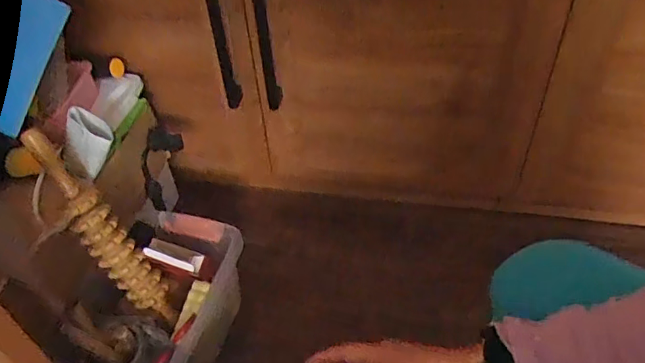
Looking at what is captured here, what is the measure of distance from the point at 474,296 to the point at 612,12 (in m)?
0.50

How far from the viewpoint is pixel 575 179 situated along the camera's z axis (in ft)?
2.87

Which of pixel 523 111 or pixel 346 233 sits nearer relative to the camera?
pixel 523 111

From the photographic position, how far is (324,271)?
916mm

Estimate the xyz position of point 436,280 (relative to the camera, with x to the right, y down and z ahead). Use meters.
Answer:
(0.210, 0.182, 0.926)

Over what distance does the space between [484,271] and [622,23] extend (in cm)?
47.4

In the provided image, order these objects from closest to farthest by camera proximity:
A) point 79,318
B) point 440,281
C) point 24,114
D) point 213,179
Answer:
1. point 24,114
2. point 79,318
3. point 440,281
4. point 213,179

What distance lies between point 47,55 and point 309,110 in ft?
1.35

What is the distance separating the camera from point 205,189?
1029 mm

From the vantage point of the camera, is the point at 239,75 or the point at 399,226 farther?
the point at 399,226

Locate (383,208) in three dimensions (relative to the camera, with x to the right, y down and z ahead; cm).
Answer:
(12.2, 5.3, 101.2)

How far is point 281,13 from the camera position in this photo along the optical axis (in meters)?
0.78

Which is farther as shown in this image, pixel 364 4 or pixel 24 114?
pixel 364 4

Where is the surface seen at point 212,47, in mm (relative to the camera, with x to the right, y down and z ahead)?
(-179, -218, 817)

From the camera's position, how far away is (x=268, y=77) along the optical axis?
2.793ft

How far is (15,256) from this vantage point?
609 millimetres

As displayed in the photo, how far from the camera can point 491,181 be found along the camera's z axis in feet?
3.02

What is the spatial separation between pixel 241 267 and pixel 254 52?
0.36m

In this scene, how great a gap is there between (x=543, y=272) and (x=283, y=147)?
59.4 centimetres

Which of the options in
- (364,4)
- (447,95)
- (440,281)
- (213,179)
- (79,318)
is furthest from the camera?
(213,179)

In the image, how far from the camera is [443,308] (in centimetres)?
88.4

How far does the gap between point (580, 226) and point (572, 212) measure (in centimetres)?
3.6

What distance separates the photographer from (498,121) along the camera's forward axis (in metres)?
0.89
